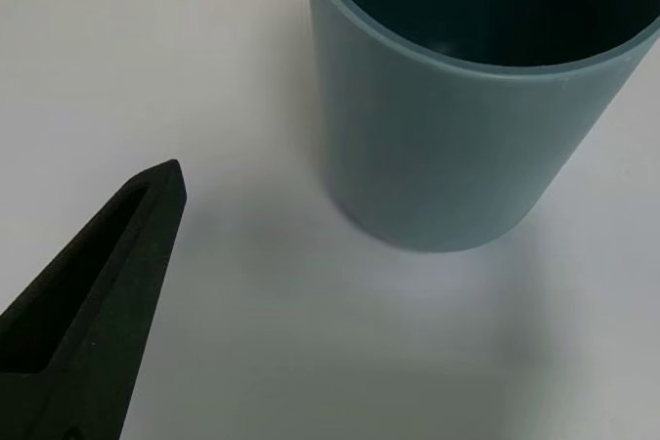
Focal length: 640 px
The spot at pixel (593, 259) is 0 millimeters above the table.
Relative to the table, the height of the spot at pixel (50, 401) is 114 millimeters.
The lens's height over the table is 187 millimeters.
